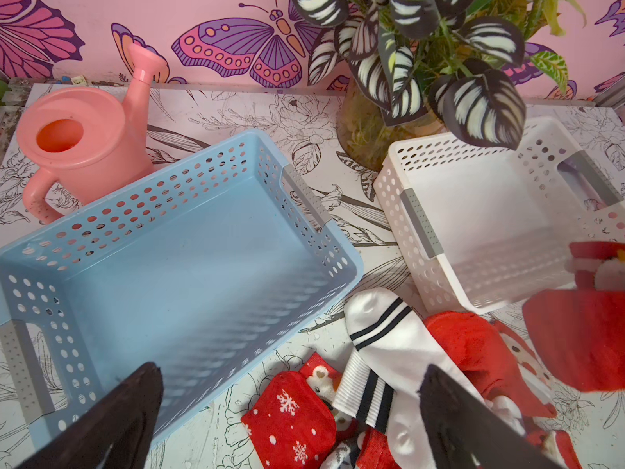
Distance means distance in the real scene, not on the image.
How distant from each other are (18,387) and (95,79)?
1.520 ft

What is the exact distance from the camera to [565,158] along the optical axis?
1.390ft

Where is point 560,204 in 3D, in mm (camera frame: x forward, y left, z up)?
(440, -380, 44)

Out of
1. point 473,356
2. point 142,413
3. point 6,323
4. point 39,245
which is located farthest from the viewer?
point 473,356

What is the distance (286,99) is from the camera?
1.509ft

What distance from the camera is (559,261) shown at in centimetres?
43.1

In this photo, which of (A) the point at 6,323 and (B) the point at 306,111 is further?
(B) the point at 306,111

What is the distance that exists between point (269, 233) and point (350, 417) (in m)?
0.222

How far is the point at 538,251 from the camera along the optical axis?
0.431 meters

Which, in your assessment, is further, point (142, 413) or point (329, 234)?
point (329, 234)

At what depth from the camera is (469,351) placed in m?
0.308

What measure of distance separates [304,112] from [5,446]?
528 mm

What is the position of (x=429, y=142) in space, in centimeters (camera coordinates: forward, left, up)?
(37.0, -15.6, 11.8)

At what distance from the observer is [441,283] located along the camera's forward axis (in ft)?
1.024

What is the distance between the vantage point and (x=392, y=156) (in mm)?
342

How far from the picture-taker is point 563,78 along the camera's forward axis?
0.816 feet

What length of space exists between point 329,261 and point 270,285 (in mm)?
81

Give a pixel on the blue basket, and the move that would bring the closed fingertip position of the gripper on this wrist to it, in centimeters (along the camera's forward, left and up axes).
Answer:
[180,178], offset (19.9, 14.8, 11.0)
